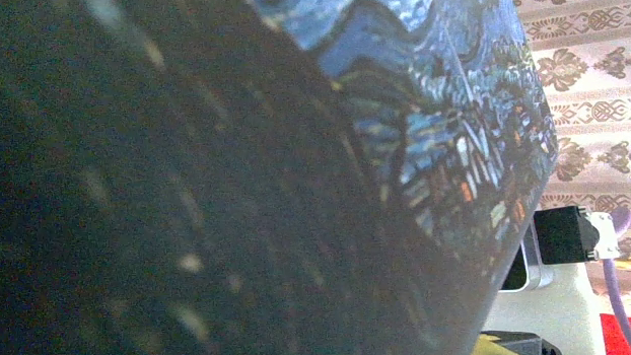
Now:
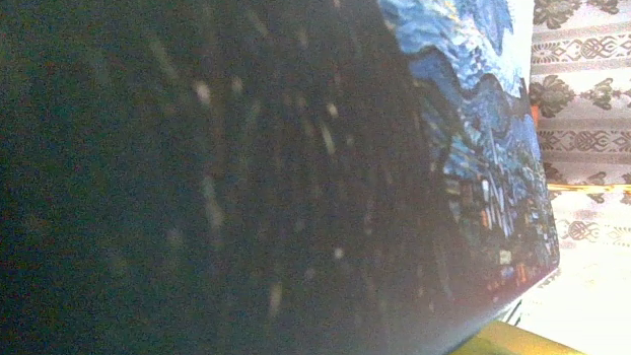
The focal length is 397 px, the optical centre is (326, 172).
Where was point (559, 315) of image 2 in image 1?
out of view
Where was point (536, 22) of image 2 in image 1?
hidden
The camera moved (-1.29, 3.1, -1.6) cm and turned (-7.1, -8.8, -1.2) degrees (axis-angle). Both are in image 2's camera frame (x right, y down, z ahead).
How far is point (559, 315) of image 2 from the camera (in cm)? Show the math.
In image 1: out of view, so can't triangulate
Depth by eye ≈ 62.8 cm
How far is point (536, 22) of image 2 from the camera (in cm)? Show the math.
In image 1: hidden, so can't triangulate
Depth by eye ≈ 64.3 cm
